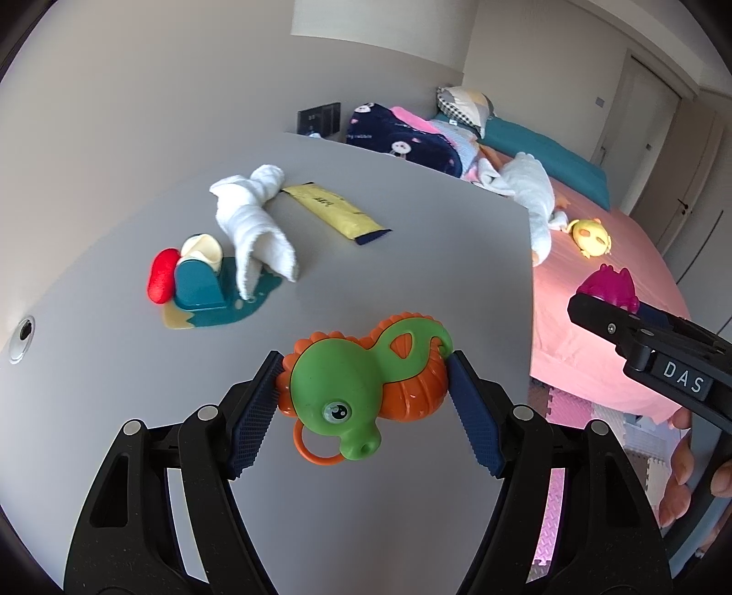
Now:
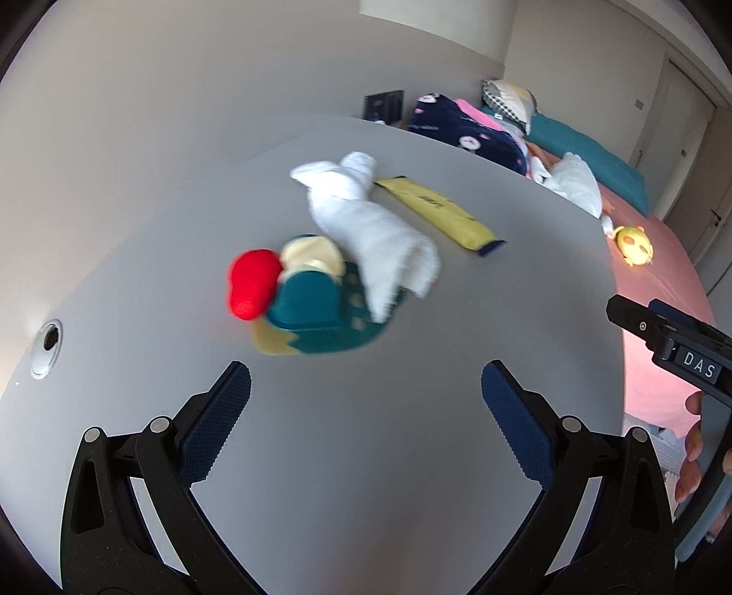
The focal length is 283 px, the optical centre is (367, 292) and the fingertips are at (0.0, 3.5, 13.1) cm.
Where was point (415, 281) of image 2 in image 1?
[281, 266]
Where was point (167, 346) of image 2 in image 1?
[106, 328]
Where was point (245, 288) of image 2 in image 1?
[157, 278]
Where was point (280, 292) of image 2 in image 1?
[175, 279]
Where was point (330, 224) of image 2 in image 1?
[226, 226]
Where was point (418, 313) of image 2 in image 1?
[289, 294]
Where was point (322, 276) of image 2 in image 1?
[200, 263]
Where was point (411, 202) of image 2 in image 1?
[308, 203]
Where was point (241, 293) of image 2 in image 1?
[154, 282]
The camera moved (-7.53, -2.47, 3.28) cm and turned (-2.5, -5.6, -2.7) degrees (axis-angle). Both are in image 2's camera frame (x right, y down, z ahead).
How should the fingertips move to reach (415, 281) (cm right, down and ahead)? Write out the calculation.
In image 1: (281, 266)
Lens distortion: small
Without the rotation = (281, 266) rotated by (2.5, 5.6, 2.7) degrees = (312, 251)
Disparity in x = 312 − 415 = -103 px
Pixels from centre = 312 − 367 = -55 px
Depth = (focal length × move right − pixels from centre × move ahead) ÷ disparity = (283 × (-7.53) − (-55) × 3.28) ÷ (-103) = (-2130.99 − (-180.4)) ÷ (-103) = -1950.59 ÷ (-103) = 18.9 cm
Right of the camera = (x − centre x) × depth ÷ focal length = (415 − 367) × 18.9 ÷ 283 = 3.2 cm
Down from the camera = (y − centre y) × depth ÷ focal length = (281 − 292) × 18.9 ÷ 283 = -0.7 cm
Offset = (right, down, depth) − fingertips = (3.2, -0.7, 18.9) − (0.0, 3.5, 13.1) = (3.2, -4.2, 5.8) cm
Between the fingers? no
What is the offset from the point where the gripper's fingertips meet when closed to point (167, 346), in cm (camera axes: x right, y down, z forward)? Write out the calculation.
In image 1: (106, 328)
Lens distortion: large, but it has little effect on this depth
Without the rotation = (106, 328) rotated by (2.5, 5.6, 2.7) degrees = (153, 302)
Disparity in y = 302 − 346 = -44 px
Pixels from centre = 302 − 292 = 10 px
Depth = (focal length × move down − pixels from centre × move ahead) ÷ disparity = (283 × (-2.47) − 10 × 3.28) ÷ (-44) = (-699.01 − 32.8) ÷ (-44) = -731.81 ÷ (-44) = 16.6 cm
Right of the camera ≈ -14.7 cm
Down from the camera ≈ 3.9 cm
Offset = (right, down, depth) − fingertips = (-14.7, 3.9, 16.6) − (0.0, 3.5, 13.1) = (-14.7, 0.4, 3.5) cm
Between the fingers? no
